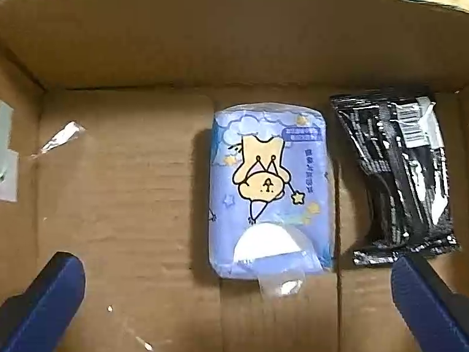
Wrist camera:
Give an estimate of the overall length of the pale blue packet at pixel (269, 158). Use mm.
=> About 104 millimeters, I think.
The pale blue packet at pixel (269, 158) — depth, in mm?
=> Depth: 223 millimeters.
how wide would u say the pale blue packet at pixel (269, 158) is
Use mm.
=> Just about 72 millimeters.
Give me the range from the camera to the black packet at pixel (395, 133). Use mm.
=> About 244 millimeters from the camera.
